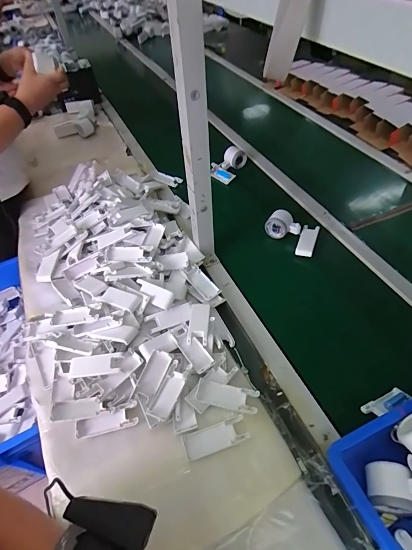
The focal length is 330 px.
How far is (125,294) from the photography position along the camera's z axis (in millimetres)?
675

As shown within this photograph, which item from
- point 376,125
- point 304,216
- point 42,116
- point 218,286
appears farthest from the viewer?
point 42,116

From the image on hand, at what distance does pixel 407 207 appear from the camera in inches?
35.51

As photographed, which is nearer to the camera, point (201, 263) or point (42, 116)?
point (201, 263)

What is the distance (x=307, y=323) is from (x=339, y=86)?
108.5 centimetres

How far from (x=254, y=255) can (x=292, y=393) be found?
408 millimetres

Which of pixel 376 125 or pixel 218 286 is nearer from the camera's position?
pixel 218 286

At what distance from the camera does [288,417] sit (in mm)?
552

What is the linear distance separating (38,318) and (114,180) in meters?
0.452

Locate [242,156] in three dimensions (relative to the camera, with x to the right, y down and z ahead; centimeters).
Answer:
(11.6, -38.0, 106.5)

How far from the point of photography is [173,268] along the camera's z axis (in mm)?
745

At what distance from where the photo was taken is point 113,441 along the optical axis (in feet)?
1.724

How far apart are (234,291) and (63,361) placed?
1.242 feet

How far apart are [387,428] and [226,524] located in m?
0.270

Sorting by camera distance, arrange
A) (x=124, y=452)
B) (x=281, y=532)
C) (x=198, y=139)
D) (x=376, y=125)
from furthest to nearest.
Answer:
(x=376, y=125), (x=198, y=139), (x=124, y=452), (x=281, y=532)

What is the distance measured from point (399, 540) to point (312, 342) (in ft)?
1.515

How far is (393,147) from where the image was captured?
1107mm

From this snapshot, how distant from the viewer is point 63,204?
3.007 ft

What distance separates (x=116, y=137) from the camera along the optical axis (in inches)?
48.07

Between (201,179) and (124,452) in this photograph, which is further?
(201,179)

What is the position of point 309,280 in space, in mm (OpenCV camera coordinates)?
(270, 14, 863)

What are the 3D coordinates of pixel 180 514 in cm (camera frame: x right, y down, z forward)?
(-3.5, 33.8, 45.4)

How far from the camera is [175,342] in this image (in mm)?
614
